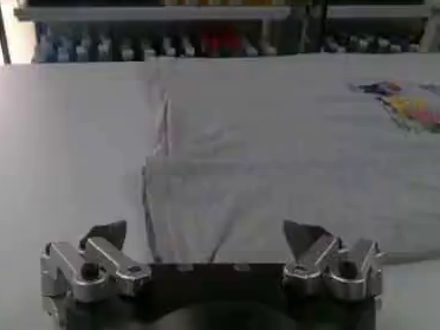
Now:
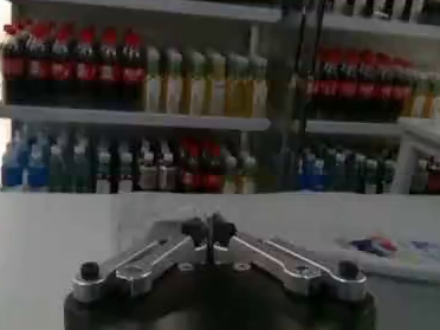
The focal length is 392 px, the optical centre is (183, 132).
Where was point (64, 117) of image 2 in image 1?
[85, 17]
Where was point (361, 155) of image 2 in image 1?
[384, 40]
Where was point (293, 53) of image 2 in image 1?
out of view
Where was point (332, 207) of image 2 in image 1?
[346, 64]
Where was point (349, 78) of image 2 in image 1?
out of view
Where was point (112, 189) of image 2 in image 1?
hidden
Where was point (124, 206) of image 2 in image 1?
[152, 69]
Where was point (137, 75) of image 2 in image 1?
out of view
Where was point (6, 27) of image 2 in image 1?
out of view
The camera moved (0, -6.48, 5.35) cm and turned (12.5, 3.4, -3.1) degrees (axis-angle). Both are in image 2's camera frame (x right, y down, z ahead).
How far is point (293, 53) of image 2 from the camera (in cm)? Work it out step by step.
In image 1: out of view, so can't triangulate
Depth: about 119.5 cm
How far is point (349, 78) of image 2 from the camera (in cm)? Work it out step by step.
In image 1: out of view, so can't triangulate
Depth: about 137.0 cm
